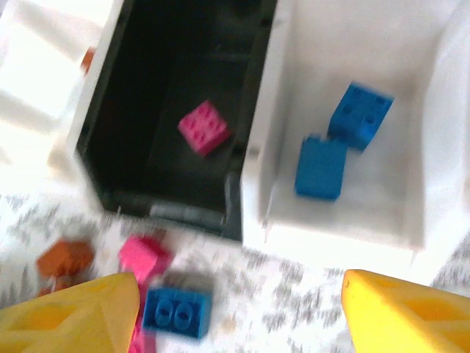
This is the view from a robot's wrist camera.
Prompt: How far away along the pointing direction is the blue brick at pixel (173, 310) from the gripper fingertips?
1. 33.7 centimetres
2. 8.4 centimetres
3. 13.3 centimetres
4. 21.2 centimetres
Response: 2

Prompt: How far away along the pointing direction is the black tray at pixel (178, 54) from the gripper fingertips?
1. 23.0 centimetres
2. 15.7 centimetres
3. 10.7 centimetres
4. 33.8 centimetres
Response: 1

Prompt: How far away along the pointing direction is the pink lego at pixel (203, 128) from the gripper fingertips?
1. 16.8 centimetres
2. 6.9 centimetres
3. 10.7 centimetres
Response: 1

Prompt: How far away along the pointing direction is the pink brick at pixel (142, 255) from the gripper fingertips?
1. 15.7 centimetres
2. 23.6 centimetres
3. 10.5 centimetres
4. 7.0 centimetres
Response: 3

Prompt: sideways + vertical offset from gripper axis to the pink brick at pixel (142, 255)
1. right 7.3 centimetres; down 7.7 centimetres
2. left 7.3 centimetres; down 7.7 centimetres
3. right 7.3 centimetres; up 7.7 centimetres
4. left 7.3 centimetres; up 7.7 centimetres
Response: 2

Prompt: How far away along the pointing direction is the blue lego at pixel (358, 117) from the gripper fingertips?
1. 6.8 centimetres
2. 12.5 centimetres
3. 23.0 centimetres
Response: 2

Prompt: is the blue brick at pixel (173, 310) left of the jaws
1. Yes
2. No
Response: 1

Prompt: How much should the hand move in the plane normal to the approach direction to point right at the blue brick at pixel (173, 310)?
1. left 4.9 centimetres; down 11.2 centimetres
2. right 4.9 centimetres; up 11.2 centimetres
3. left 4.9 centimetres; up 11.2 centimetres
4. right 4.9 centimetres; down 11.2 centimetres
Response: 1

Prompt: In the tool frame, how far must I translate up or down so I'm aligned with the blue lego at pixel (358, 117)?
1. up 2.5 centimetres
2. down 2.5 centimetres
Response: 1

